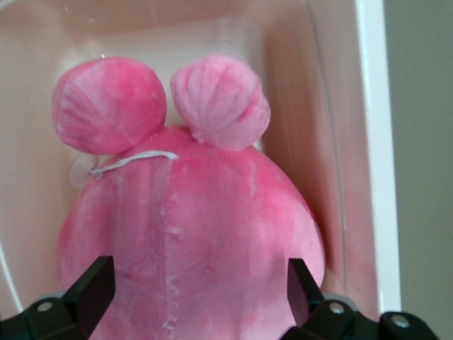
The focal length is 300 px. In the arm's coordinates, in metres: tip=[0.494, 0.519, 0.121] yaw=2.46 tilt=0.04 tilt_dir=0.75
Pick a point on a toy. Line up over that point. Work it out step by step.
Toy: at (200, 221)
Where the gripper would land: (203, 265)
Offset right in the picture ≈ -0.002 m
Offset up in the picture ≈ 0.023 m
Picture right, in the arm's axes = (cos(yaw), sin(yaw)) = (cos(2.46), sin(2.46)) = (-0.777, 0.630)
Picture up, in the arm's axes = (-sin(yaw), cos(yaw)) = (-0.630, -0.777)
Move = offset right · picture right + offset up · picture up = -0.002 · (-0.777, 0.630) + 0.023 · (-0.630, -0.777) = (-0.013, -0.019) m
Target = tip + move = (0.494, 0.519) + (-0.013, -0.019) = (0.481, 0.500) m
Distance to move = √((-0.013)² + (-0.019)²) = 0.023 m
Lined up before the move (within 0.02 m)? 0.023 ≥ 0.02, so no
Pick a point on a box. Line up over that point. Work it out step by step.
Box: at (309, 30)
Where the gripper would land: (203, 265)
Offset right in the picture ≈ 0.067 m
Offset up in the picture ≈ 0.135 m
Picture right, in the arm's axes = (cos(yaw), sin(yaw)) = (cos(2.46), sin(2.46)) = (-0.777, 0.630)
Picture up, in the arm's axes = (-sin(yaw), cos(yaw)) = (-0.630, -0.777)
Move = offset right · picture right + offset up · picture up = 0.067 · (-0.777, 0.630) + 0.135 · (-0.630, -0.777) = (-0.137, -0.063) m
Target = tip + move = (0.494, 0.519) + (-0.137, -0.063) = (0.357, 0.456) m
Distance to move = √((-0.137)² + (-0.063)²) = 0.151 m
Lined up before the move (within 0.02 m)? 0.151 ≥ 0.02, so no
